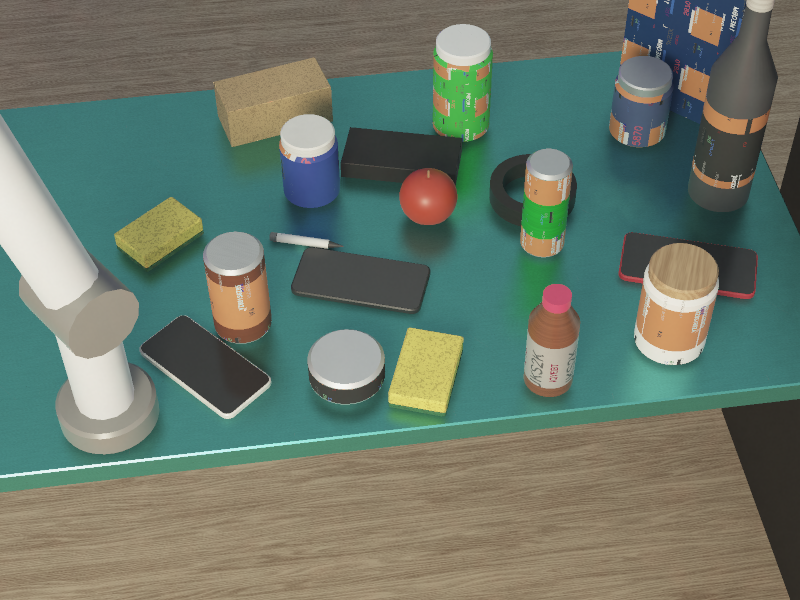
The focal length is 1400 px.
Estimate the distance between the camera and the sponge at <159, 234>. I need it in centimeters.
168
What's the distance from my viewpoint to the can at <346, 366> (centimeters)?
153
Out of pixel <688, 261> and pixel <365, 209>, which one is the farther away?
pixel <365, 209>
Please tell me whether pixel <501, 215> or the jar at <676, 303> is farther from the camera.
pixel <501, 215>
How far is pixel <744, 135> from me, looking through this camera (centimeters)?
164
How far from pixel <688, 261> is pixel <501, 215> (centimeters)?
29
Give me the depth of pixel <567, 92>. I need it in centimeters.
188
